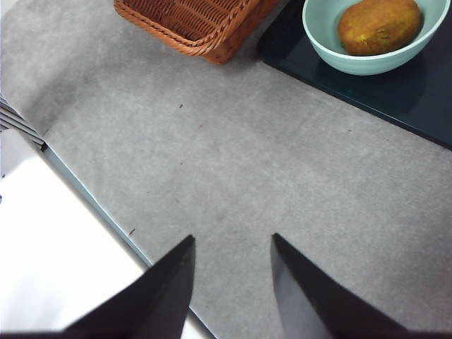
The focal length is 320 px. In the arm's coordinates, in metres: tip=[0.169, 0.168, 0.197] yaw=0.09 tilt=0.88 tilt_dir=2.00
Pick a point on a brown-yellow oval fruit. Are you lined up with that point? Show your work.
Brown-yellow oval fruit: at (380, 26)
Going straight down, the gripper lands at: (307, 288)
Gap right in the picture: about 0.093 m
Gap up in the picture: about 0.218 m
Picture right, in the arm's axes = (cos(yaw), sin(yaw)) = (cos(0.09), sin(0.09)) = (0.996, 0.090)
Picture up, in the arm's axes = (-sin(yaw), cos(yaw)) = (-0.090, 0.996)
Move = gap right * picture right + gap up * picture up = 0.093 * (0.996, 0.090) + 0.218 * (-0.090, 0.996) = (0.073, 0.225) m
Goal = tip + move = (0.169, 0.168) + (0.073, 0.225) = (0.242, 0.393) m
Length of the move = sqrt(0.073^2 + 0.225^2) = 0.237 m
Lined up (within 0.02 m)? 0.237 >= 0.02, so no
